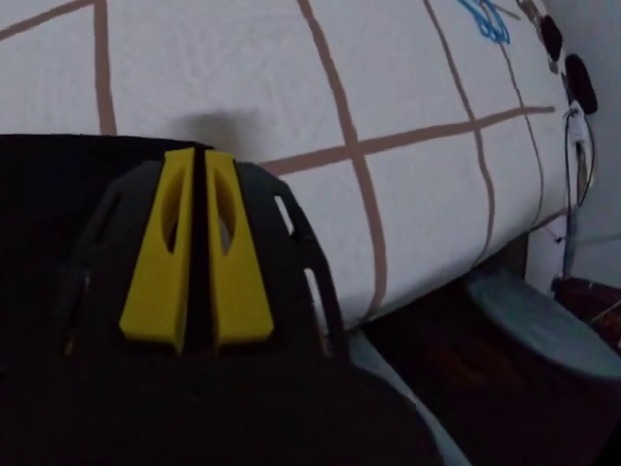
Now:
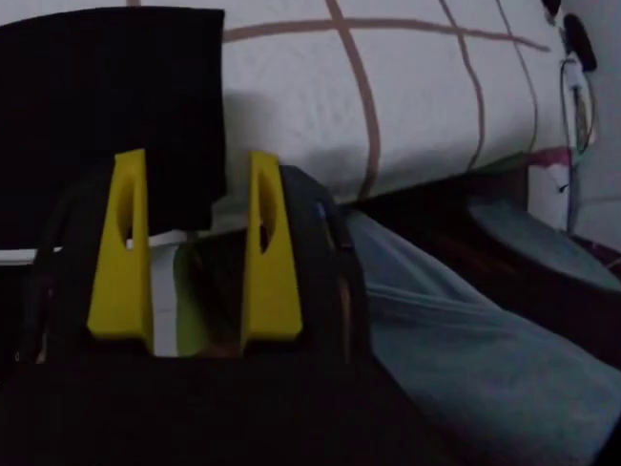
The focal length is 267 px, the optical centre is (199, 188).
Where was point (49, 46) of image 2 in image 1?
[14, 176]
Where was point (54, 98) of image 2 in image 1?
[25, 241]
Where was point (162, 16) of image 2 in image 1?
[141, 152]
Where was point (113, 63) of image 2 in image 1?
[85, 210]
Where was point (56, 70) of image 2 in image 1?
[24, 208]
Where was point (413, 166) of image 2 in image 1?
[416, 291]
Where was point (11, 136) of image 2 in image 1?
out of view
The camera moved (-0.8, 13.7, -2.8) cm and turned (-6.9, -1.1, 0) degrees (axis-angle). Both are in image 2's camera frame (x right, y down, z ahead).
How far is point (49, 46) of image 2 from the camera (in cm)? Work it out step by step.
In image 1: (14, 176)
Lens distortion: too large to triangulate
Depth ≈ 28.3 cm
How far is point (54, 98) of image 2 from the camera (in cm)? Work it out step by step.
In image 1: (25, 241)
Lens distortion: too large to triangulate
Depth ≈ 29.1 cm
